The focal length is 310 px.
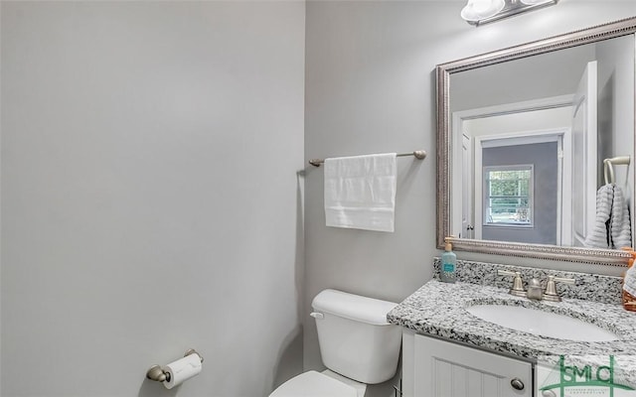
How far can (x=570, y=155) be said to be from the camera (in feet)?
3.85

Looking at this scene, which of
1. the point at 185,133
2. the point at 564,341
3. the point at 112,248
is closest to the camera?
the point at 564,341

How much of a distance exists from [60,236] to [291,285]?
1.14 m

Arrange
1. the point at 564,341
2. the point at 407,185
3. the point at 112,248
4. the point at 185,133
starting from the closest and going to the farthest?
the point at 564,341 → the point at 112,248 → the point at 185,133 → the point at 407,185

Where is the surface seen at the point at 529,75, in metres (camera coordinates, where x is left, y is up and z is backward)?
(-0.85, 0.49, -1.25)

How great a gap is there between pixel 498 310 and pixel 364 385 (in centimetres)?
71

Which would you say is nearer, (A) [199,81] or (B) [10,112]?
(B) [10,112]

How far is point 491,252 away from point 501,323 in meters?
0.30

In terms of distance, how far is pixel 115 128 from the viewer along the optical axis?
1.02 metres

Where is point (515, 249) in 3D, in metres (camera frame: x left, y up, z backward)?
(-0.80, -0.21, -1.25)

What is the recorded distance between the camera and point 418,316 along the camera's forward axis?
974mm

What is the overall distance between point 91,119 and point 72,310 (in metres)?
0.58

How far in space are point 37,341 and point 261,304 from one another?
35.0 inches

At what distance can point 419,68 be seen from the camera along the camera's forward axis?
1.48 meters

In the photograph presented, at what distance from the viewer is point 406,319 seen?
0.97 meters

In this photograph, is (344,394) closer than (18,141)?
No

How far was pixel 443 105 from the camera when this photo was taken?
1404 mm

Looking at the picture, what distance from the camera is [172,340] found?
1.20 m

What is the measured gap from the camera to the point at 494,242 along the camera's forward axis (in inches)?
51.3

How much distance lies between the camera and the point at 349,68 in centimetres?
172

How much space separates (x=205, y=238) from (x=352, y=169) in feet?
2.62

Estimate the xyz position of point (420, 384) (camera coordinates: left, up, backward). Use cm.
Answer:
(-32, -57, -96)
